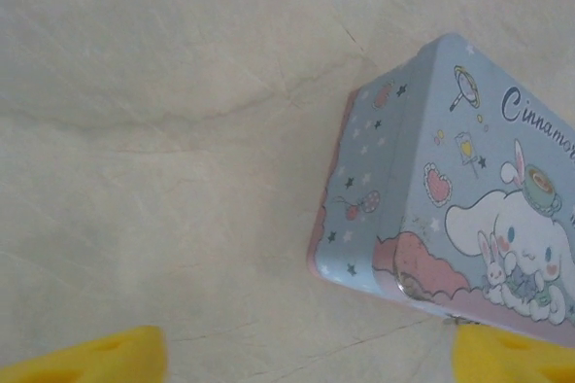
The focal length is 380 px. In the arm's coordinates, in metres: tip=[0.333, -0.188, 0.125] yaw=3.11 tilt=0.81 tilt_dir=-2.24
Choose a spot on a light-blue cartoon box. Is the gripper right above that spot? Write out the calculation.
Light-blue cartoon box: pixel (464, 207)
Spot straight below the gripper: (190, 307)
Gap right in the image ≈ 0.102 m
Gap up in the image ≈ 0.045 m
Image right, in the arm's axes = (cos(yaw), sin(yaw)) = (cos(3.11), sin(3.11)) = (-1.000, 0.032)
Image up, in the arm's axes = (-sin(yaw), cos(yaw)) = (-0.032, -1.000)
Move = gap right × image right + gap up × image up = 0.102 × (-1.000, 0.032) + 0.045 × (-0.032, -1.000) = (-0.103, -0.042) m
Target = tip + move = (0.333, -0.188) + (-0.103, -0.042) = (0.230, -0.230) m
Length of the move = √((-0.103)² + (-0.042)²) = 0.111 m
Lined up (within 0.02 m)? 0.111 ≥ 0.02, so no
